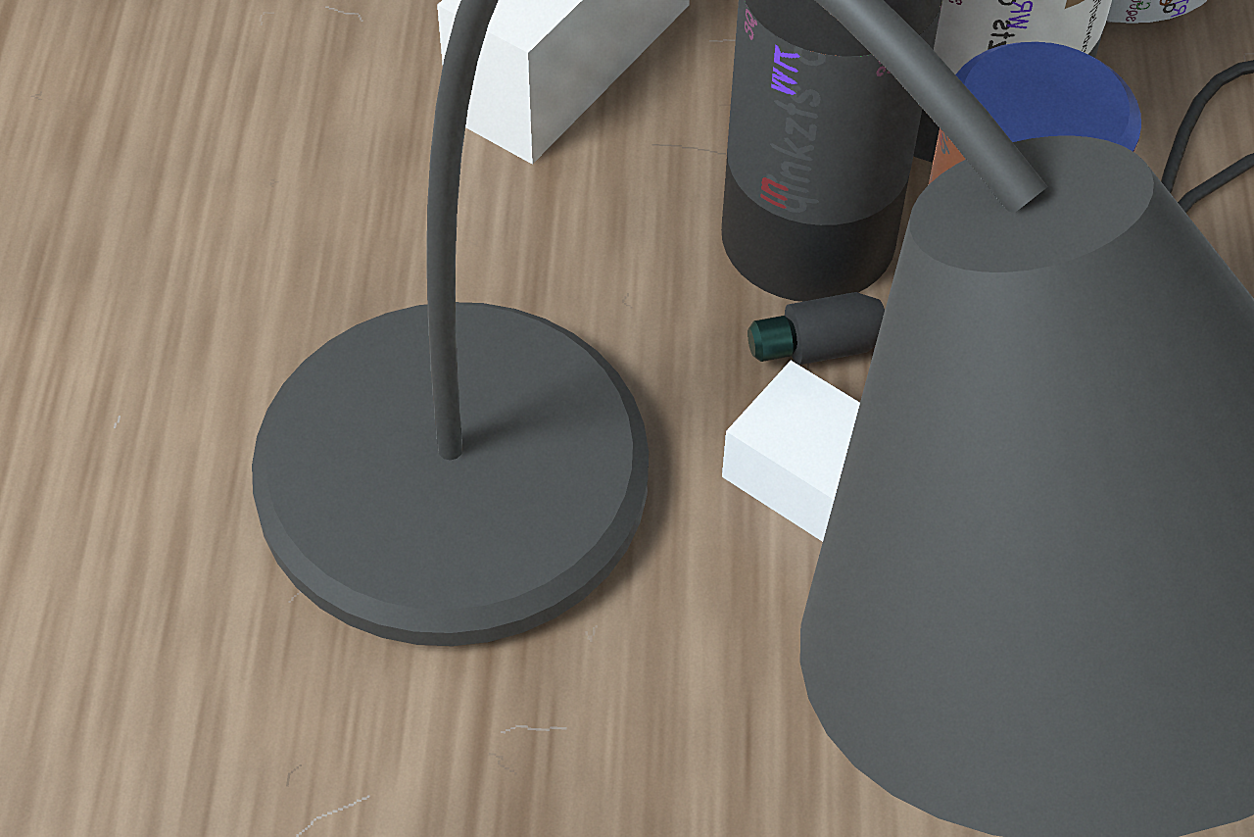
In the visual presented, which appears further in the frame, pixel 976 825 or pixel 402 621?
pixel 402 621

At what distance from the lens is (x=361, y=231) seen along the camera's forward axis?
695 mm

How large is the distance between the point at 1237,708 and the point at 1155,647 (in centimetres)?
1.8

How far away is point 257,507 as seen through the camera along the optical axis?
2.022 ft

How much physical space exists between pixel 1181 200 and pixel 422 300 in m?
0.263

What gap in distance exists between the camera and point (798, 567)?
2.040 ft

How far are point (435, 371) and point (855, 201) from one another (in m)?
0.149

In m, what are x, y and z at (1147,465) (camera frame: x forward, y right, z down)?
(0.325, 0.083, 0.007)

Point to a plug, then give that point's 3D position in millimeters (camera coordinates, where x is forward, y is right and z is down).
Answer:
(819,329), at (651, 62, -28)

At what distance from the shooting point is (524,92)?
68.6 cm

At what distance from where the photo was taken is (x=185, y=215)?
69.9 centimetres

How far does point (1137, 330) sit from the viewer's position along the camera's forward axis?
0.322 meters

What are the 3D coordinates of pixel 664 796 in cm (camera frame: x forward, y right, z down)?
(57.9, 1.1, 10.7)

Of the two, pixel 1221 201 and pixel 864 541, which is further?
pixel 1221 201

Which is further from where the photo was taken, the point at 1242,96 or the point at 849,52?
the point at 1242,96

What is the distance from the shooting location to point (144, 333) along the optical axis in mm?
670

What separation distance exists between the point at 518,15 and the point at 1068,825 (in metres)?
0.408

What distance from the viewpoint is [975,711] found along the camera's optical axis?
1.132ft
